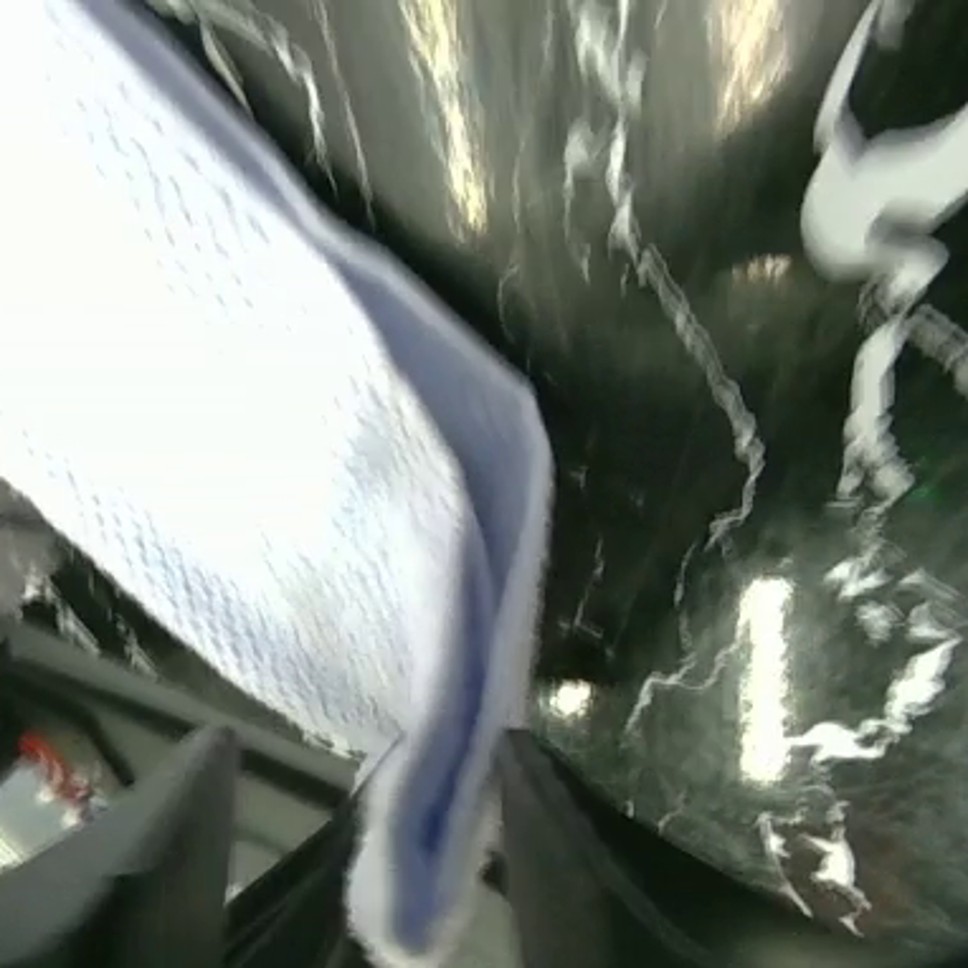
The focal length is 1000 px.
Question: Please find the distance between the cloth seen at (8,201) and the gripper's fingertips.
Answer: My estimate: 12.2 centimetres.

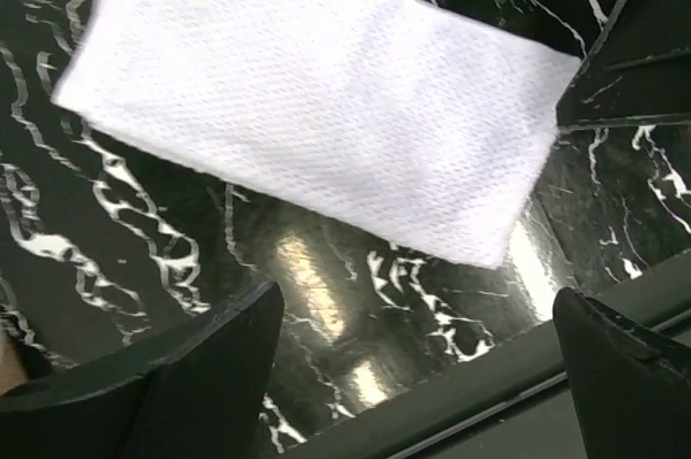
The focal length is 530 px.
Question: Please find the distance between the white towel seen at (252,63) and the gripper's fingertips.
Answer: My estimate: 19.4 centimetres.

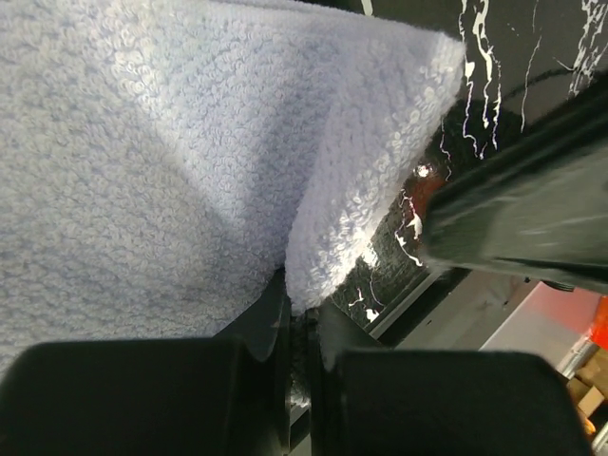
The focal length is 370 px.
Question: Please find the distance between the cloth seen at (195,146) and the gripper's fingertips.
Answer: My estimate: 6.9 centimetres.

